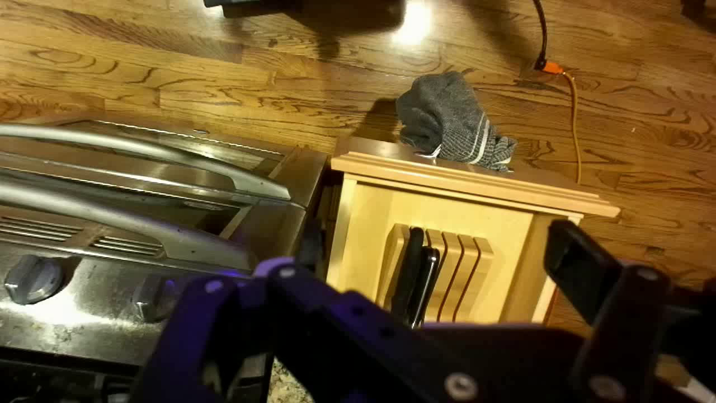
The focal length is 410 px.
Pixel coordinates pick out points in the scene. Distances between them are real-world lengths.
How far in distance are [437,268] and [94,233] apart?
0.429 m

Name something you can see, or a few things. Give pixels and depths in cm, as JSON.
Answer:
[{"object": "pale slotted wood block", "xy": [456, 274], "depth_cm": 55.9}]

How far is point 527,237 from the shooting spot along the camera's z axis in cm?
59.5

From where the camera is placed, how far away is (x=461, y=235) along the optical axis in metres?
0.581

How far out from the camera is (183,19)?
1.187 m

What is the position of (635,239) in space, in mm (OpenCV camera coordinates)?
(931, 124, 1388)

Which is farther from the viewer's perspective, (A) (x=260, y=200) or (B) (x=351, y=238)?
(A) (x=260, y=200)

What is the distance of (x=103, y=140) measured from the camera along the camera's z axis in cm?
74.7

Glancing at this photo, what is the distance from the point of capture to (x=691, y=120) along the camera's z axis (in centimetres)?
127.7

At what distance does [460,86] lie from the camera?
0.697 meters

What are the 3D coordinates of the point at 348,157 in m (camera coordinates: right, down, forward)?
(-0.012, -0.050, 0.445)

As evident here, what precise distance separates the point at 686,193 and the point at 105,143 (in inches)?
64.69

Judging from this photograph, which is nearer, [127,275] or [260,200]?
[127,275]

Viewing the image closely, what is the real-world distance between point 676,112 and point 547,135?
395 mm

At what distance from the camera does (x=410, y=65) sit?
1220mm

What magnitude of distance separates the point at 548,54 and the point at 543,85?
0.286 feet

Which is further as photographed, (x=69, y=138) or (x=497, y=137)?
(x=69, y=138)

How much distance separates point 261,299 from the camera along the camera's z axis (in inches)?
4.30
